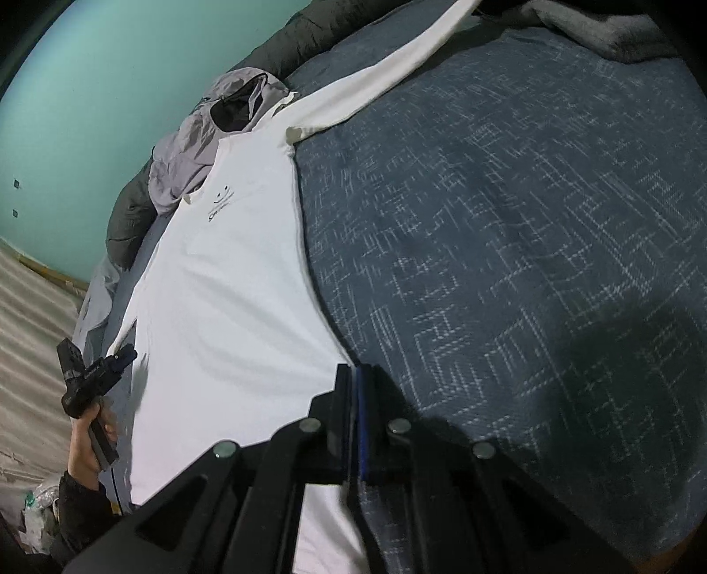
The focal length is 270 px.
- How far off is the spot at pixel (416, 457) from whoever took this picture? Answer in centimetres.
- About 6.4 centimetres
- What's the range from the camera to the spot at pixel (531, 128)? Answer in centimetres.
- About 11.4 centimetres
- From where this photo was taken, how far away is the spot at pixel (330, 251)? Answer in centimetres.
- About 17.1 centimetres
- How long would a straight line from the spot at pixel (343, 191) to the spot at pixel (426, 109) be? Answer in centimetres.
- About 10.3 centimetres
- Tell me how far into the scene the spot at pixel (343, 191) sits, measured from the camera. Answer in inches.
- About 7.5 inches
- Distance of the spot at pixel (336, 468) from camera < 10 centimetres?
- Yes
